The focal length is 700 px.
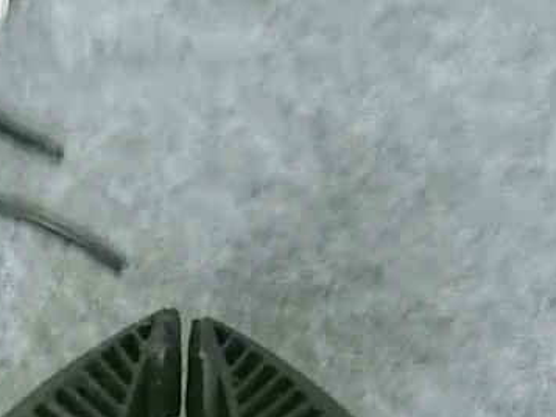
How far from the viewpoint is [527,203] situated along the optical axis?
0.259m

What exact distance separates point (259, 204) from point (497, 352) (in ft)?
0.305

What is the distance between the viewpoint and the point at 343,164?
0.783 ft

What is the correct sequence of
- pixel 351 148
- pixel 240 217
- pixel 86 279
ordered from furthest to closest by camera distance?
pixel 351 148 → pixel 240 217 → pixel 86 279

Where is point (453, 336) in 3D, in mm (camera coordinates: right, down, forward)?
(57, 42, 232)

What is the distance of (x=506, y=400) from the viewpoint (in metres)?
0.231

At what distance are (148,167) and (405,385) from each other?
0.345 ft

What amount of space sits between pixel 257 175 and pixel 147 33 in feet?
0.194

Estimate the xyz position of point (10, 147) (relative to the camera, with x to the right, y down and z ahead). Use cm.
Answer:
(-7.9, -1.8, 20.3)

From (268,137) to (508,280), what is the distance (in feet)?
0.316

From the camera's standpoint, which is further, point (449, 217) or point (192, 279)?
point (449, 217)

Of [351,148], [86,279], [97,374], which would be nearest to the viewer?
[97,374]

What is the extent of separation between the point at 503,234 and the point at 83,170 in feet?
0.477

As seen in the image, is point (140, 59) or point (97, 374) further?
point (140, 59)

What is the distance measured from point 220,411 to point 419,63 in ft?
0.603

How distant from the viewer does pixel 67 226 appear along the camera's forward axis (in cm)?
20.2

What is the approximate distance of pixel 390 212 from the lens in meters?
0.239

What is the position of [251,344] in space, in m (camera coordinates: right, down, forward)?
(-0.005, 0.024, 0.120)

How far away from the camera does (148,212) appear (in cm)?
21.1

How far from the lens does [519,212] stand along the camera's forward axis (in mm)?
256

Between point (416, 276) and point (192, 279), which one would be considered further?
point (416, 276)

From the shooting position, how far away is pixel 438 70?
0.264 metres

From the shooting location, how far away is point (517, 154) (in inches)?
10.41
